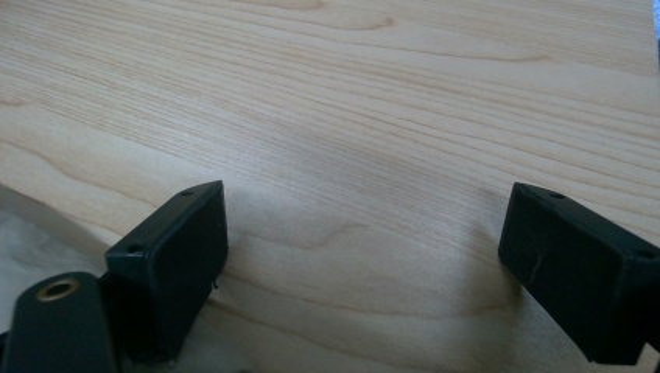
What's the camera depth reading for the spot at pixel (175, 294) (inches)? approximately 2.7 inches
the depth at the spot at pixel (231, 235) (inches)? approximately 4.1 inches
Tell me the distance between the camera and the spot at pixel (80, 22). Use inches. approximately 5.9 inches
